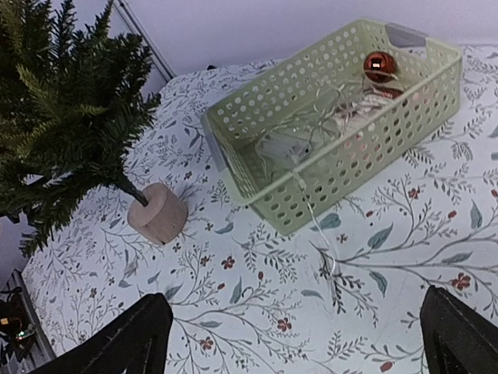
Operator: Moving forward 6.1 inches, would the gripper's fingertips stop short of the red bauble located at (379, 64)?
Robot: Yes
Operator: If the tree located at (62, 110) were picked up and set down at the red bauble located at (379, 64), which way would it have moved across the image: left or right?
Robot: Right
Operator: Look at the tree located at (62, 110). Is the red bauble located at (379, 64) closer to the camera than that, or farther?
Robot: Farther
